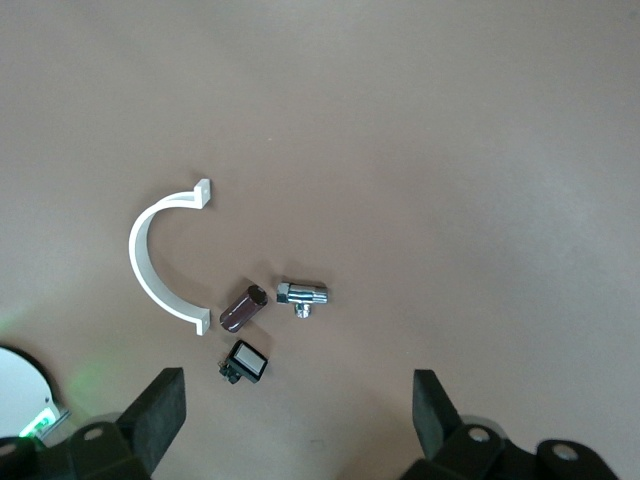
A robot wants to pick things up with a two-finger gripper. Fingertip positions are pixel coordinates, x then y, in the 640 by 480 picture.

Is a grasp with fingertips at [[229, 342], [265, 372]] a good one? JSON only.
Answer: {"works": true}

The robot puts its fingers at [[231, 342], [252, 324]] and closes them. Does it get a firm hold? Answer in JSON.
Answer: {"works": false, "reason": "finger_hits_object"}

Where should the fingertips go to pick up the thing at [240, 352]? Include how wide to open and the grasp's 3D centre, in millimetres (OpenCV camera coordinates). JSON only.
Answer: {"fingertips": [[228, 338], [266, 375]], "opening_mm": 73, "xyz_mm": [-100, 150, 512]}

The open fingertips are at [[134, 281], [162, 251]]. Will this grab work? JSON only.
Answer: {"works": true}

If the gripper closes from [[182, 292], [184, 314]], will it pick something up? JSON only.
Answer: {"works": true}

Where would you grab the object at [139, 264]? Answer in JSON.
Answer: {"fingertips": [[126, 246], [157, 249]]}

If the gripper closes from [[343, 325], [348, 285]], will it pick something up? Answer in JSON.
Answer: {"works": false, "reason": "misses"}

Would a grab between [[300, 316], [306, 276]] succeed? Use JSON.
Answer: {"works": true}

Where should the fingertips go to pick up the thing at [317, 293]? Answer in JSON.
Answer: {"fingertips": [[295, 322], [308, 268]]}

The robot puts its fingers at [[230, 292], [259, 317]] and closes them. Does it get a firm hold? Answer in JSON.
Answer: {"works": true}

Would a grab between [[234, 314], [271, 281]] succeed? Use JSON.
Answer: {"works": false, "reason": "finger_hits_object"}

